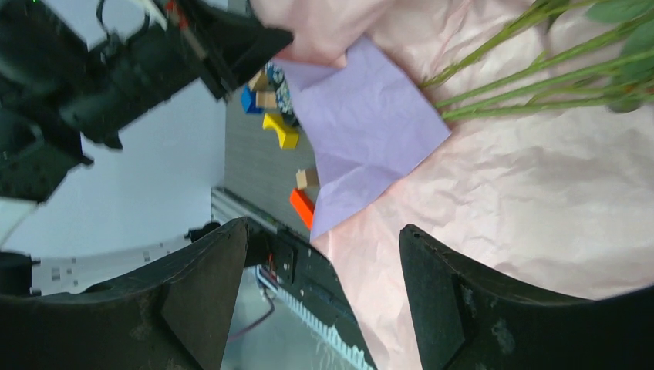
Question: How far is the wooden block near x=307, y=175 displaced sideways from the gripper fingers? (Unit: cm)
Answer: 2.9 to the left

Question: How far do I need to slide sideways to line up with the stem near x=575, y=75? (Unit: cm)
Answer: 17.1 to the right

Question: Compute the distance along the gripper's forward axis from the finger tips to the stem near x=575, y=75. (Unit: cm) Leave out the unit.
Answer: 12.0

